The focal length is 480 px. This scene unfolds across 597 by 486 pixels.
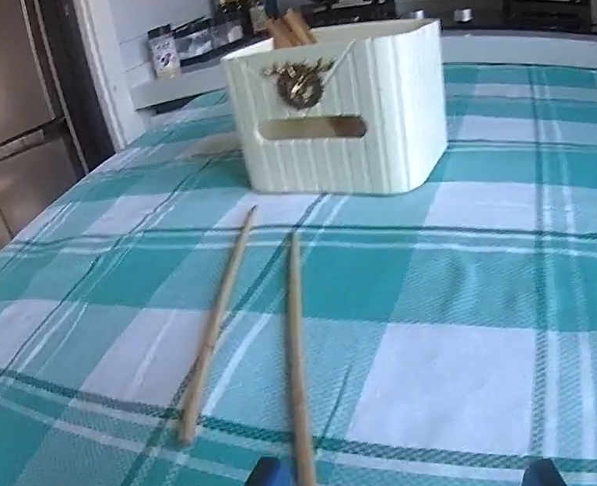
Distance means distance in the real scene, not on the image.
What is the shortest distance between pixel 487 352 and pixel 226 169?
36.4 cm

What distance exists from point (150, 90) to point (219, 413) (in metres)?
0.893

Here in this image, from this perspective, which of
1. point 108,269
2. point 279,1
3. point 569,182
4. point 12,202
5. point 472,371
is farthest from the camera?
point 279,1

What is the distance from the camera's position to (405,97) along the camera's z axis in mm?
334

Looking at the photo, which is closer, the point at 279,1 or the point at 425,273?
the point at 425,273

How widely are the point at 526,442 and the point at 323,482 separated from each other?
0.276 feet

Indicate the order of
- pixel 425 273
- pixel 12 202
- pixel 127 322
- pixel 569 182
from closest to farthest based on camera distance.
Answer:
pixel 425 273 < pixel 127 322 < pixel 569 182 < pixel 12 202

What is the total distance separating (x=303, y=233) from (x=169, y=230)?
13.3 cm

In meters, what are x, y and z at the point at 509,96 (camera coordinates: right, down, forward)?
(0.259, -0.201, 0.558)

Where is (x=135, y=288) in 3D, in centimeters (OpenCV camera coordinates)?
(-12.2, 2.9, 34.3)

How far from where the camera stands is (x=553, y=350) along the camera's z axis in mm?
199

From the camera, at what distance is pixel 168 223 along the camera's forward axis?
0.423m

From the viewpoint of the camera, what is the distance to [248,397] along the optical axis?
0.222 meters

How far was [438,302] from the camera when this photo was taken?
0.817ft

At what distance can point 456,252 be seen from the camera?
0.286m

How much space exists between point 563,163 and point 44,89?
41.56 inches

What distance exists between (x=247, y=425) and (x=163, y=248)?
0.709 feet

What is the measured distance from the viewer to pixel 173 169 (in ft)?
1.816

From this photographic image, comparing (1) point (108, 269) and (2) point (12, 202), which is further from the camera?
(2) point (12, 202)

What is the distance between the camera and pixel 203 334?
0.273m

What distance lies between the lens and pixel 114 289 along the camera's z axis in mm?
351

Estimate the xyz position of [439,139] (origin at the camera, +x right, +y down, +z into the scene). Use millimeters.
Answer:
(120, -95, 407)

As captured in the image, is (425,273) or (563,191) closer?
(425,273)
